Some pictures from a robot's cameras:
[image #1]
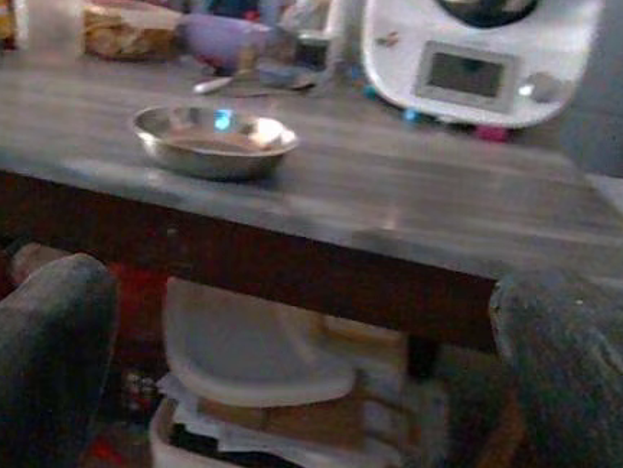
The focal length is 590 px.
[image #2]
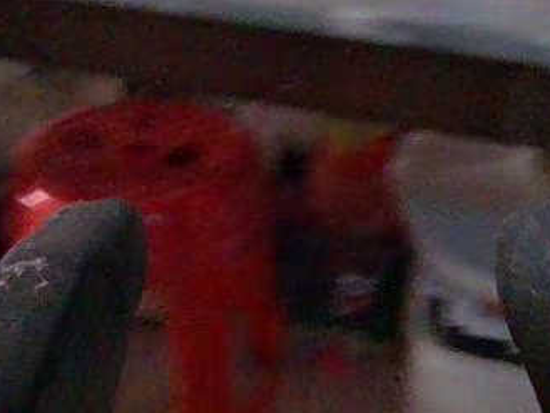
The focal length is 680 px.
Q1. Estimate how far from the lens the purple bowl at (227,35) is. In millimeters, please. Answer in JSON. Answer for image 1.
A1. {"estimate_mm": 805}

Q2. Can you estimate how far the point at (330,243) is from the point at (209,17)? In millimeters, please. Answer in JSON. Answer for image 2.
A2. {"estimate_mm": 652}

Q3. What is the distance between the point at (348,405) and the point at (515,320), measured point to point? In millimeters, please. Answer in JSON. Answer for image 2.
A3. {"estimate_mm": 944}

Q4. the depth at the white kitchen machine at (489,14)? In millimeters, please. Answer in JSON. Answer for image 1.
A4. {"estimate_mm": 738}

